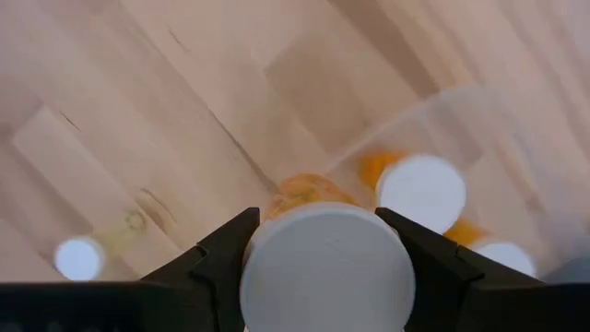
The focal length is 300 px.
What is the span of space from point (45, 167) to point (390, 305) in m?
0.264

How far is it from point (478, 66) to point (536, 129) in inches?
2.59

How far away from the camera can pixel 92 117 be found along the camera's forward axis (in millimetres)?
220

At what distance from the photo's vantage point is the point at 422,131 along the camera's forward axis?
8.71 inches

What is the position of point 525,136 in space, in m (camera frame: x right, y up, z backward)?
(0.174, 0.023, -0.222)

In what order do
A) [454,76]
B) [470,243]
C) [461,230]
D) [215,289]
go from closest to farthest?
[215,289]
[470,243]
[461,230]
[454,76]

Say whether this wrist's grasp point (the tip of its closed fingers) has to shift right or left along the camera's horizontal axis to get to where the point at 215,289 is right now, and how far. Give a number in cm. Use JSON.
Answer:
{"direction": "left", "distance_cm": 2.6}

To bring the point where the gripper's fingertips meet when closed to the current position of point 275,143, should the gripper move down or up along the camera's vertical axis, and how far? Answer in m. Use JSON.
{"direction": "up", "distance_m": 0.037}

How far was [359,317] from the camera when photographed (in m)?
0.074

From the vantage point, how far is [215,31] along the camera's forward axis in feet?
0.686

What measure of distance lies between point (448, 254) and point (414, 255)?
0.033ft

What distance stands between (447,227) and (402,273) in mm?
102

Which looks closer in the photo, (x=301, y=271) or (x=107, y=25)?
(x=301, y=271)

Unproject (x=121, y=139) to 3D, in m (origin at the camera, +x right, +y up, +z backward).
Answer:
(-0.128, 0.021, -0.222)

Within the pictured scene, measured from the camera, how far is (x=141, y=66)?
0.213 m

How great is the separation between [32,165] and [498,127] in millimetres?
352

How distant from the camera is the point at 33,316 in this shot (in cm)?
3.5

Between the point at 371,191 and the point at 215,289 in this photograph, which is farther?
the point at 371,191

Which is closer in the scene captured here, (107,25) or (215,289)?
(215,289)

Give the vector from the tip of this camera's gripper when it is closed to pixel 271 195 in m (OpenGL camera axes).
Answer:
(-0.027, -0.002, -0.119)

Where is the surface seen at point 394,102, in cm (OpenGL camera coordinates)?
(7.3, 4.8, -21.8)

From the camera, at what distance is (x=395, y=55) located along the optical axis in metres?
0.212

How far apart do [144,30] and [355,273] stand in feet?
0.719

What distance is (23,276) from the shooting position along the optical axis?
0.241m

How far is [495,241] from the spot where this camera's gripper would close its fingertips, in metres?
0.117

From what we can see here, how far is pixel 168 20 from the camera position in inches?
8.19

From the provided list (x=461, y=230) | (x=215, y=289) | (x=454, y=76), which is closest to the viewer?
(x=215, y=289)
